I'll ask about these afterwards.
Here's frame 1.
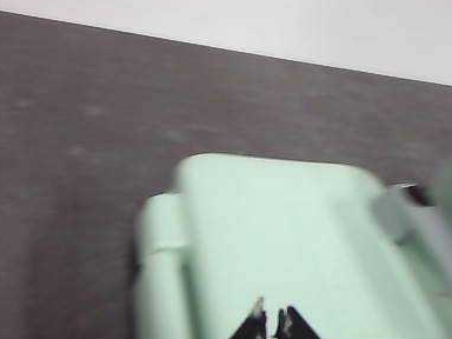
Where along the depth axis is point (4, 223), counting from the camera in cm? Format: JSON {"value_cm": 40.7}
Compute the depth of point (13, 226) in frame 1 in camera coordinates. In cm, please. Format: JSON {"value_cm": 40.7}
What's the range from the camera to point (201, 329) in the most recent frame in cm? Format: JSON {"value_cm": 28.2}
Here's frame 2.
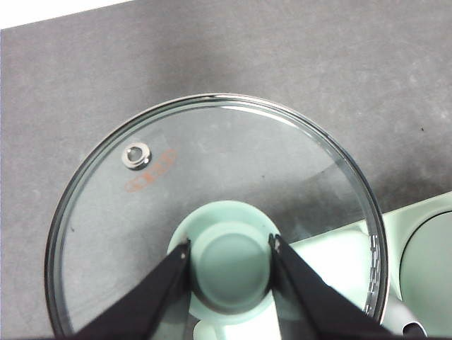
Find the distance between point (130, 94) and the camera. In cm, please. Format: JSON {"value_cm": 41.5}
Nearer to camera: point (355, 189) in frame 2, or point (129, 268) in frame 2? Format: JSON {"value": "point (355, 189) in frame 2"}
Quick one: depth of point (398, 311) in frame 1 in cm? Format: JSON {"value_cm": 30.4}
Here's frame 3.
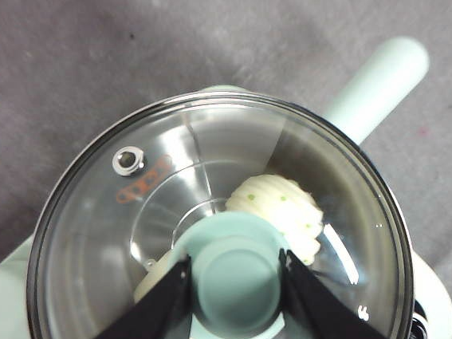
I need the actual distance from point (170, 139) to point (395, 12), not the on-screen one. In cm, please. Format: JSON {"value_cm": 28.3}
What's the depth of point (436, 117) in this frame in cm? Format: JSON {"value_cm": 33.0}
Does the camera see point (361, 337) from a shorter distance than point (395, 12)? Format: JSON {"value": true}
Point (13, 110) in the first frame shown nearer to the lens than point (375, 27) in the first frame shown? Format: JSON {"value": true}
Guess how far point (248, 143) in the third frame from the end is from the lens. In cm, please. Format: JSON {"value_cm": 58.0}
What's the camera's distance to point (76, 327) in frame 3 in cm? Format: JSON {"value_cm": 15.7}
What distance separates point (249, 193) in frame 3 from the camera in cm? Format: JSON {"value_cm": 18.5}
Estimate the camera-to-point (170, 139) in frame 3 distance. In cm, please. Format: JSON {"value_cm": 17.5}
